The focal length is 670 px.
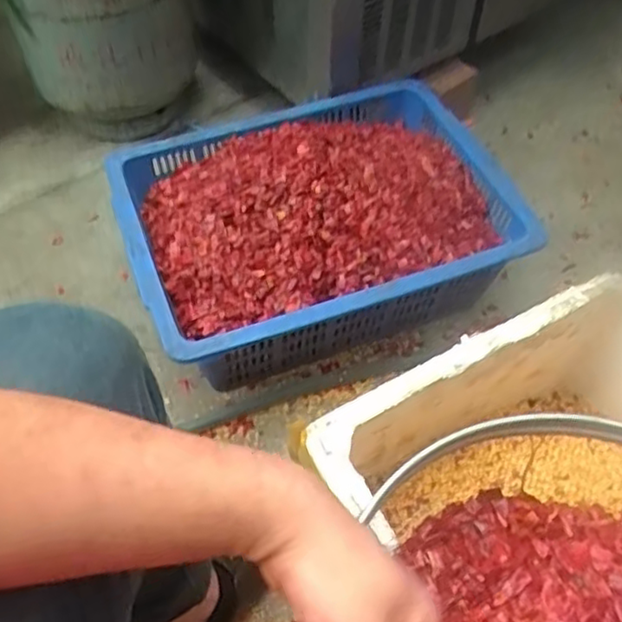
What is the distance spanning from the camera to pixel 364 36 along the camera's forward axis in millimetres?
1086

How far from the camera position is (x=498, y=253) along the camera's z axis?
0.868m

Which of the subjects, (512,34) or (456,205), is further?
(512,34)

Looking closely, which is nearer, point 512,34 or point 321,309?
point 321,309

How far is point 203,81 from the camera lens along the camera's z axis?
4.073 feet

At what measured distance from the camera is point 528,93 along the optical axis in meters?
1.351

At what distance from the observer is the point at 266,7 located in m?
1.184

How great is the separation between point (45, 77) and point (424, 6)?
65.8 centimetres

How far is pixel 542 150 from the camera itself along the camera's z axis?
49.82 inches

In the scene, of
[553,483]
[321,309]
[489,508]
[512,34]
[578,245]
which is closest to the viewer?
[489,508]

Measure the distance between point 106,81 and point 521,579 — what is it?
3.225 ft

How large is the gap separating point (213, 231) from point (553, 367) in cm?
47.3

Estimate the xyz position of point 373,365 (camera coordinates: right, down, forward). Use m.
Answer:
(0.096, 0.083, 1.014)

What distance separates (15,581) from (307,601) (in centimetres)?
14.2

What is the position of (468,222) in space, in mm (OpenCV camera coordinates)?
(224, -127, 948)

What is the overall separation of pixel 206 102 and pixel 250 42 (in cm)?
14.1

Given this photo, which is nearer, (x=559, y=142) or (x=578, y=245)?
(x=578, y=245)

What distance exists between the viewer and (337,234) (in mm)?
874

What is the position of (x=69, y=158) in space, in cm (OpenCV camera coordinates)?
(-46.8, -29.7, 129.0)

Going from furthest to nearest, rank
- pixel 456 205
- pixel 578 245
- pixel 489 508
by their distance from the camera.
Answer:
1. pixel 578 245
2. pixel 456 205
3. pixel 489 508

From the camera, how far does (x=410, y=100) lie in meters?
1.084

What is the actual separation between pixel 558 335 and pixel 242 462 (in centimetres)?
50.9

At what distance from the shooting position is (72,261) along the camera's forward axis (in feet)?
3.757
